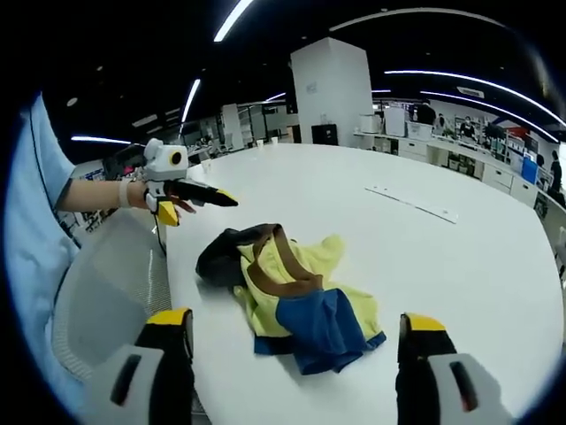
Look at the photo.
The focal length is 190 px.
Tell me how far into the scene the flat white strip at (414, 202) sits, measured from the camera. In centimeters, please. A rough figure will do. 42 centimeters.
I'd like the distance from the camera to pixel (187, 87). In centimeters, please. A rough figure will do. 308 centimeters.
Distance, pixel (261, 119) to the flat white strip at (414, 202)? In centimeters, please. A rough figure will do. 585 centimeters.
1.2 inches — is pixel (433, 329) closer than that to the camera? No.
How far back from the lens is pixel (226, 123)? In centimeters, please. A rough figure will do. 488 centimeters.
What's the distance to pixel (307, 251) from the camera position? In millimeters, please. 288 millimeters.
